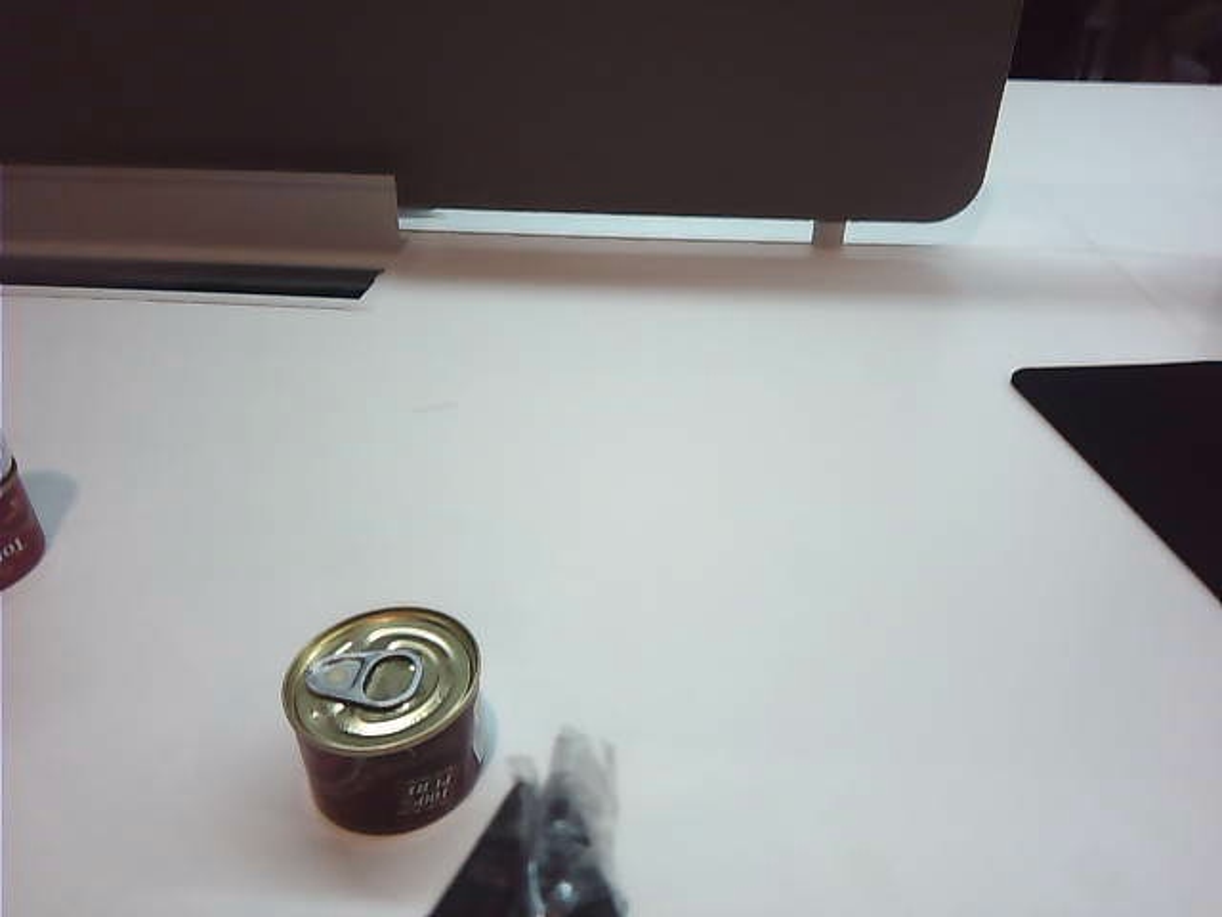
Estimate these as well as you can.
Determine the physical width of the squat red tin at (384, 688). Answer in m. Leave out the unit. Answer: 0.049
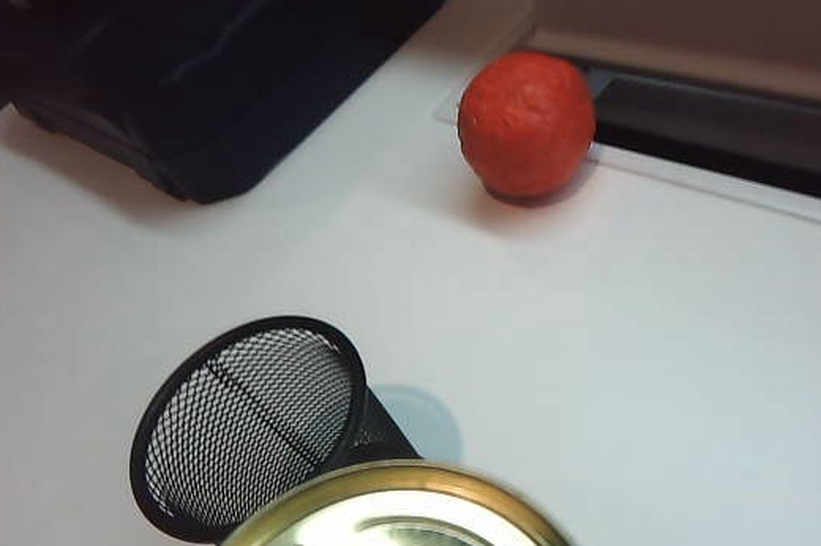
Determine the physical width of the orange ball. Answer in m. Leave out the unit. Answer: 0.071
